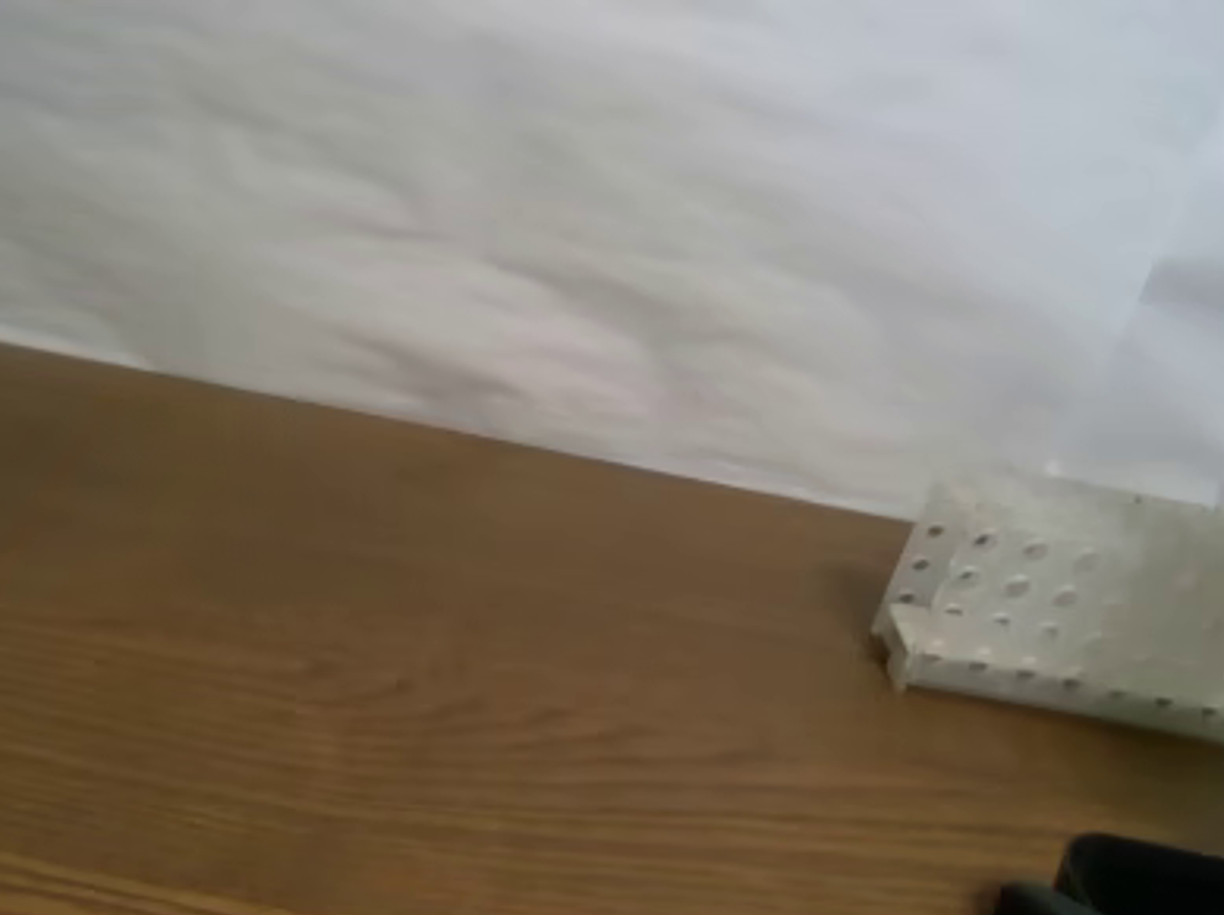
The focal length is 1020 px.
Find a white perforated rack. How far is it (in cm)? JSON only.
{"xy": [1143, 611], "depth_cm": 45.0}
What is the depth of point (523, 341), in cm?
60.5
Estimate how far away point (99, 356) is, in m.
0.638
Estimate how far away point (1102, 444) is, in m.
0.603
